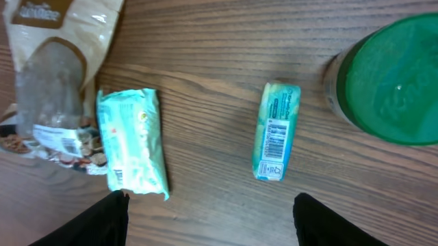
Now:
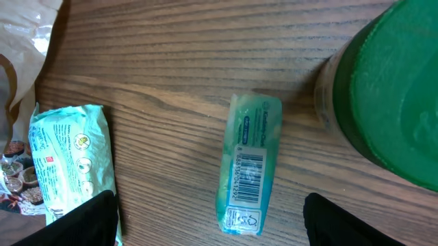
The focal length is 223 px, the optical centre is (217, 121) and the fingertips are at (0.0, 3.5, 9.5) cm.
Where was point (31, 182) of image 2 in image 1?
[96, 148]
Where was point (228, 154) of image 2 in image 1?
[261, 124]
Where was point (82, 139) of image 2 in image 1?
[142, 115]
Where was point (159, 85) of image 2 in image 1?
[199, 73]
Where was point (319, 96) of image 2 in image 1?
[327, 85]
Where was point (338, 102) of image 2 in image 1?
[339, 90]
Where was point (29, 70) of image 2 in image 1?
[95, 61]
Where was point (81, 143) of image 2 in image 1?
[142, 118]
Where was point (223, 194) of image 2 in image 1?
[257, 152]
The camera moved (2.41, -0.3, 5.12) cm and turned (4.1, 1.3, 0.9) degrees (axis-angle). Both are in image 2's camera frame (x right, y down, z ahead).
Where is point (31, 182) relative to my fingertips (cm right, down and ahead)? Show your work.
Match in image 1: (96, 148)
Lens distortion: small
Without the rotation = (96, 148) rotated by (-4.1, -1.3, -0.9) degrees = (88, 167)
Shift in x = 88 − 31 = 57 px
Pixels from centre = 88 − 217 = -129 px
Depth = (focal length × move right − pixels from centre × move ahead) ÷ shift = (223 × 2.41 − (-129) × 5.12) ÷ 57 = (537.43 − (-660.48)) ÷ 57 = 1197.91 ÷ 57 = 21.0 cm
Right of the camera ≈ -17.7 cm
Down from the camera ≈ 5.8 cm
Offset = (right, down, depth) − fingertips = (-17.7, 5.8, 21.0) − (0.0, 3.5, 9.5) = (-17.7, 2.3, 11.5) cm
Between the fingers? no
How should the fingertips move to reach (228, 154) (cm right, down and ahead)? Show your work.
Match in image 1: (261, 124)
Lens distortion: small
Without the rotation = (261, 124) rotated by (-4.1, -1.3, -0.9) degrees = (256, 139)
Shift in x = 256 − 228 = 28 px
Pixels from centre = 256 − 217 = 39 px
Depth = (focal length × move right − pixels from centre × move ahead) ÷ shift = (223 × 2.41 − 39 × 5.12) ÷ 28 = (537.43 − 199.68) ÷ 28 = 337.75 ÷ 28 = 12.1 cm
Right of the camera = (x − centre x) × depth ÷ focal length = (228 − 217) × 12.1 ÷ 223 = 0.6 cm
Down from the camera = (y − centre y) × depth ÷ focal length = (154 − 121) × 12.1 ÷ 223 = 1.8 cm
Offset = (right, down, depth) − fingertips = (0.6, 1.8, 12.1) − (0.0, 3.5, 9.5) = (0.6, -1.7, 2.6) cm
Between the fingers? no
